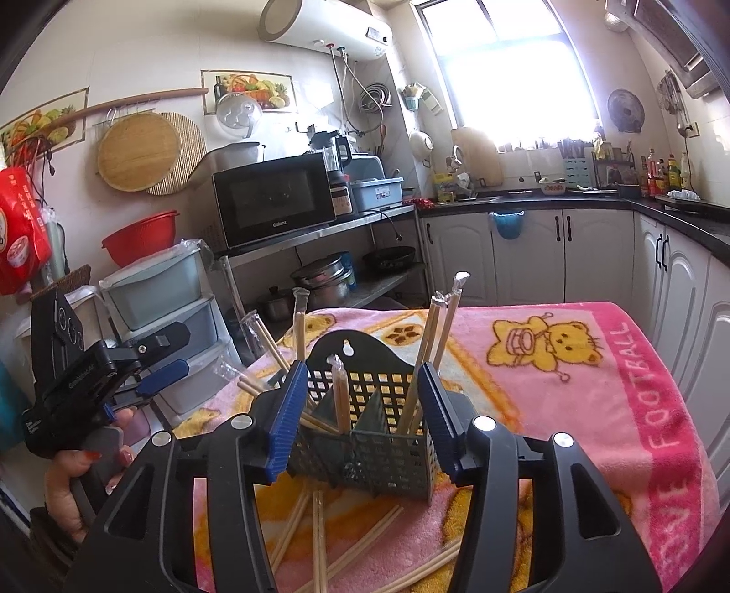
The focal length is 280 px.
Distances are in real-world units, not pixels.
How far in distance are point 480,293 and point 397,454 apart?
1.509 meters

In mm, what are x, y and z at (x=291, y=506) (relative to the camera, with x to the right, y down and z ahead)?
(-78, 227, 240)

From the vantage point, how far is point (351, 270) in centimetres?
119.6

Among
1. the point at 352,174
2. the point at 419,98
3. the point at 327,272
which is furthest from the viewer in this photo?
the point at 419,98

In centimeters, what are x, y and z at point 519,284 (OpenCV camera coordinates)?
(86.0, -8.4, 136.3)

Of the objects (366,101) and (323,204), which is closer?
(323,204)

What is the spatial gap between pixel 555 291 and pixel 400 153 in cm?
133.3

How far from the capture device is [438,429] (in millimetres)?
85

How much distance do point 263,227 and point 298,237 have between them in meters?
0.149

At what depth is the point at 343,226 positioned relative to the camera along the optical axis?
1.123 metres

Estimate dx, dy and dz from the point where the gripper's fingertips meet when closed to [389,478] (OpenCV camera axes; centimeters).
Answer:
(2.5, 13.0, 9.3)

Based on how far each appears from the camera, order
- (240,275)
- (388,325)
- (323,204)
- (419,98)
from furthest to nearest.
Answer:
(419,98), (240,275), (323,204), (388,325)

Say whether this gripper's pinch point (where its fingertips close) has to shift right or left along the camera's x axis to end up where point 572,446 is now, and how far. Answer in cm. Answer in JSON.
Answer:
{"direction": "right", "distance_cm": 6.3}

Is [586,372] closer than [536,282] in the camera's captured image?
Yes

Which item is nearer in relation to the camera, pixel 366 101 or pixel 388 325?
pixel 388 325

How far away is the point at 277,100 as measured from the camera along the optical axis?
3.978 feet

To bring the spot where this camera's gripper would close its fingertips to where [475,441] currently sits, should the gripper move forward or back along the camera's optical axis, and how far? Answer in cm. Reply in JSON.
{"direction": "back", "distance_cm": 5.8}

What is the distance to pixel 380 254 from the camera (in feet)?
5.411

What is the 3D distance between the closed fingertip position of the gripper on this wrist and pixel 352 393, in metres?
0.168

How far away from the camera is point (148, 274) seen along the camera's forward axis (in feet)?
1.963

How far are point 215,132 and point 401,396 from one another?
1.345 meters

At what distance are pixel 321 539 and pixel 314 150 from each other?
1305 mm

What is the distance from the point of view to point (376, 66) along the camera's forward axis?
149.9cm

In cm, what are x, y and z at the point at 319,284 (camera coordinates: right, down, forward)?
(-16.8, -6.0, 109.7)

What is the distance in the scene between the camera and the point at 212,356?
2.580 ft

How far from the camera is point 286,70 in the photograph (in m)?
1.207

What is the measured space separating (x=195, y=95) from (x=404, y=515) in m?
1.567
